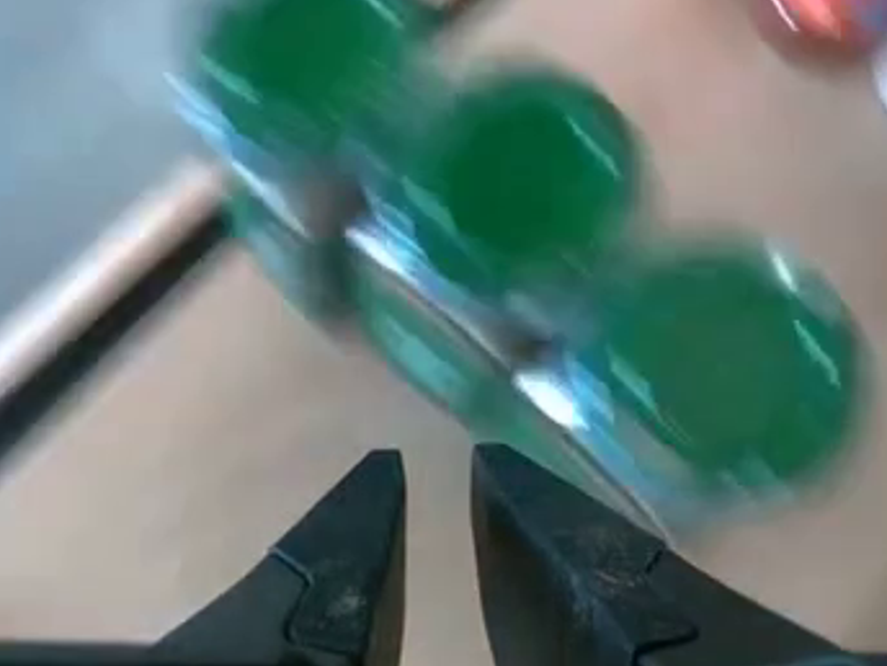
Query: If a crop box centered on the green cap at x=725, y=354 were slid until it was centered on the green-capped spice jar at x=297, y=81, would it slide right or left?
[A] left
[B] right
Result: [A]
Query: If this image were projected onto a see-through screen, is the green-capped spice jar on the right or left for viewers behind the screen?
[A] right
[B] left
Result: [A]
